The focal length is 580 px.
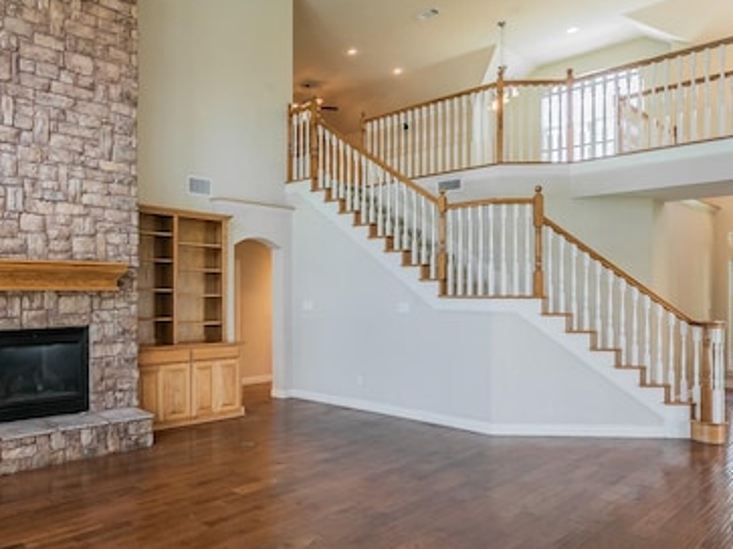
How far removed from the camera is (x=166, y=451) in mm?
5030

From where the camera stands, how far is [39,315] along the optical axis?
4766mm

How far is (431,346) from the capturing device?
6.68 m

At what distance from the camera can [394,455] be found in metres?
5.21

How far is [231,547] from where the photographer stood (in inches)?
122

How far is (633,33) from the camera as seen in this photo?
1047 cm

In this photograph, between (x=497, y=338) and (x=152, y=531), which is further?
(x=497, y=338)

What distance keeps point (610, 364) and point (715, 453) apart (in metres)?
1.10

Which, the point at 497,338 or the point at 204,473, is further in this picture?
the point at 497,338

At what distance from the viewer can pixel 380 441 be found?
18.6 ft

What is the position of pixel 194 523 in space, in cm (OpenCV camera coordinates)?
(-107, 155, 341)

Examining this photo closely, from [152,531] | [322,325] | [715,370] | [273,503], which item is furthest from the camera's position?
[322,325]

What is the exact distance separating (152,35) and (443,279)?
14.5ft

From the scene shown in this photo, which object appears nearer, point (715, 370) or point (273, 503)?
point (273, 503)

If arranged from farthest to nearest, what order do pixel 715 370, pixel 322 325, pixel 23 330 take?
pixel 322 325 > pixel 715 370 > pixel 23 330

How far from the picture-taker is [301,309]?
793cm

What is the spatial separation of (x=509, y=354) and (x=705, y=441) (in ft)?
6.20

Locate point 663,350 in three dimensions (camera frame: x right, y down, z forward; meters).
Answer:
(2.85, 0.77, 6.37)

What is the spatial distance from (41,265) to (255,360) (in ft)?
16.8

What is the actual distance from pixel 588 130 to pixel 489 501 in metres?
5.89

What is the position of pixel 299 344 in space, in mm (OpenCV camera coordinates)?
(-950, 964, 7919)

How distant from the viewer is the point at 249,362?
9255mm

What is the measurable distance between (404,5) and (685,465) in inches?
278
